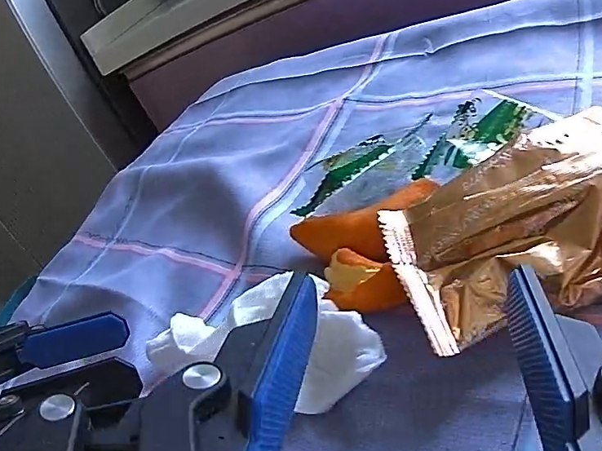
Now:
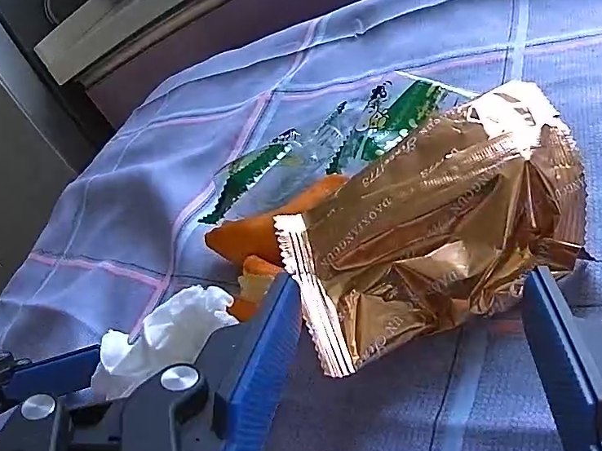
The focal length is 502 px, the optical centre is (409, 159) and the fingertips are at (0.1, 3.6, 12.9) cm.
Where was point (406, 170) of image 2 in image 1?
[504, 178]
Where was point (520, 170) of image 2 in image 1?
out of view
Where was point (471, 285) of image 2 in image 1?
[561, 281]
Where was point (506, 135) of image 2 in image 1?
[594, 153]
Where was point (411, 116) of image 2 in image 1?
[498, 131]
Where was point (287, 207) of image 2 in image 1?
[380, 205]
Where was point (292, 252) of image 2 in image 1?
[396, 244]
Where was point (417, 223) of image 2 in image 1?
[515, 225]
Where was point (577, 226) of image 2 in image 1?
out of view
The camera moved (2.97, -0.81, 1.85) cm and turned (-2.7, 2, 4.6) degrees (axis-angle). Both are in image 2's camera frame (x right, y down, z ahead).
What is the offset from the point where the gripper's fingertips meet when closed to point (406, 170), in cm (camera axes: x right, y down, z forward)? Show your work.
Match in image 1: (504, 178)
Lens distortion: small
Without the rotation = (504, 178) rotated by (2.7, -2, -4.6) degrees = (486, 147)
Parallax in x = 486 - 406 = 80 px
Pixels from centre = 486 - 409 = 77 px
Depth = (focal length * move right - pixels from centre * move ahead) / parallax = (502 * 2.97 - 77 * 1.85) / 80 = (1490.94 - 142.45) / 80 = 1348.49 / 80 = 16.9 cm
Right of the camera = (x - centre x) * depth / focal length = (406 - 409) * 16.9 / 502 = -0.1 cm
Down from the camera = (y - centre y) * depth / focal length = (170 - 159) * 16.9 / 502 = 0.4 cm
From the fingertips = (right, down, depth) - fingertips = (-0.1, 0.4, 16.9) - (0.1, 3.6, 12.9) = (-0.2, -3.2, 4.0) cm
Would the fingertips close on that exact spot? no
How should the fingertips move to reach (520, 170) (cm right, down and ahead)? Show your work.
Match in image 1: out of view, so can't triangulate
Depth ≈ 14.7 cm
Right of the camera = (x - centre x) * depth / focal length = (520 - 409) * 14.7 / 502 = 3.3 cm
Down from the camera = (y - centre y) * depth / focal length = (170 - 159) * 14.7 / 502 = 0.3 cm
From the fingertips = (right, down, depth) - fingertips = (3.3, 0.3, 14.7) - (0.1, 3.6, 12.9) = (3.2, -3.3, 1.8) cm
Would the fingertips close on that exact spot? no
